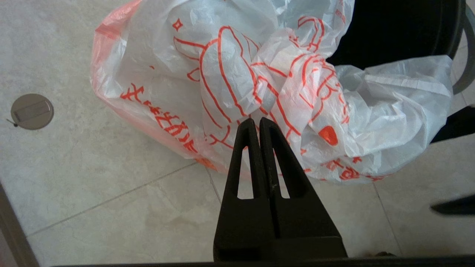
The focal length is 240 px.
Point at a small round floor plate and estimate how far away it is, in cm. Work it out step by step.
Position in the image: (32, 108)
Edges: (32, 94), (32, 129)
Span in the image = 129 − 94 = 35 px
True span ≈ 6.0 cm
Depth = focal length × true span / span in the image = 240 × 6.0 / 35 = 41.1 cm
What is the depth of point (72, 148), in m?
0.411
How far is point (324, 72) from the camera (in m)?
0.157
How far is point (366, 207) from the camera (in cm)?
52.1
